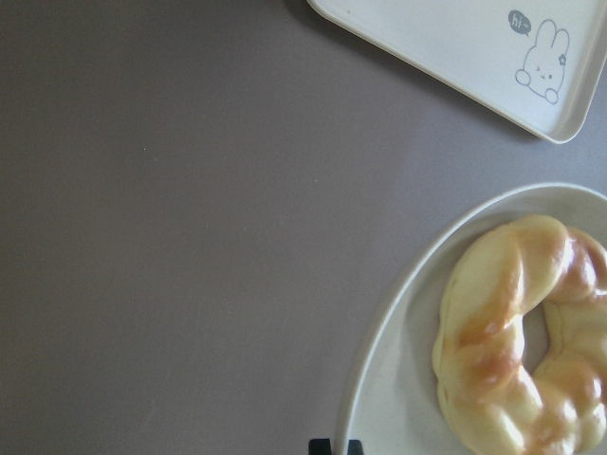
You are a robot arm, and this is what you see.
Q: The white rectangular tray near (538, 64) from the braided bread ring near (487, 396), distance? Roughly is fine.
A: Roughly 0.33 meters in a straight line.
